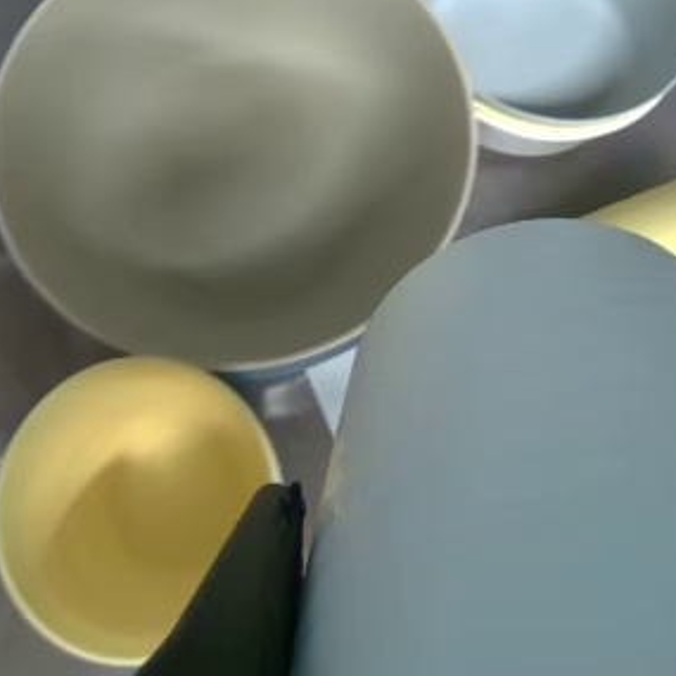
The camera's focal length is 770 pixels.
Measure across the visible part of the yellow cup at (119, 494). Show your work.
Real span ≈ 7.7 cm
Endpoints: (29, 618), (208, 373)
Apparent span = √((208 - 29)² + (618 - 373)²) = 303 px
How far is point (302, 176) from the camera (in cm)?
34.0
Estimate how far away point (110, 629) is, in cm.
19.3
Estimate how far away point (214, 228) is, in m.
0.337
